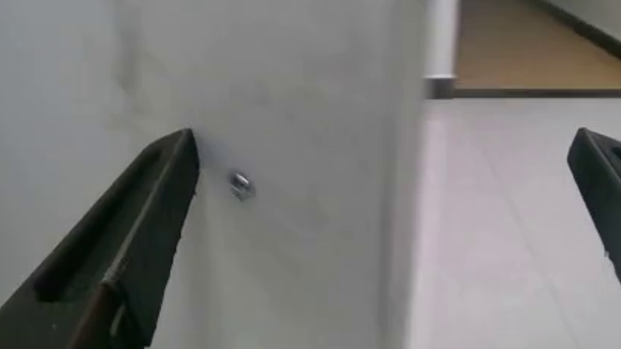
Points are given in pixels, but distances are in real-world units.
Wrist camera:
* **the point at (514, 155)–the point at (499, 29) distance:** 107 cm.
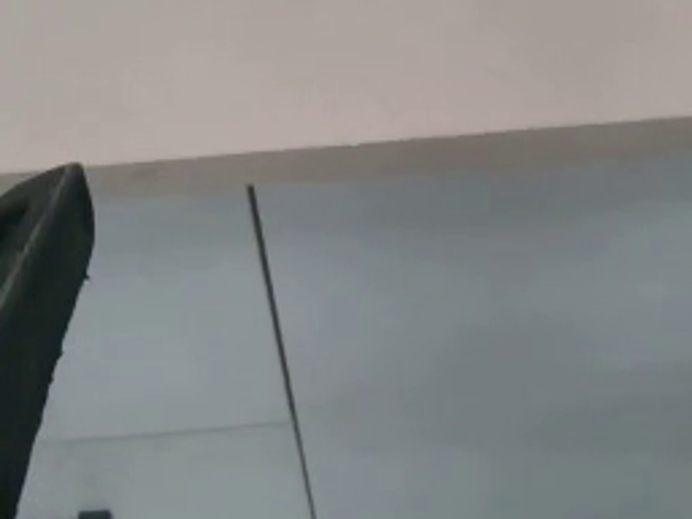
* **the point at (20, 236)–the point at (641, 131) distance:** 25 cm.
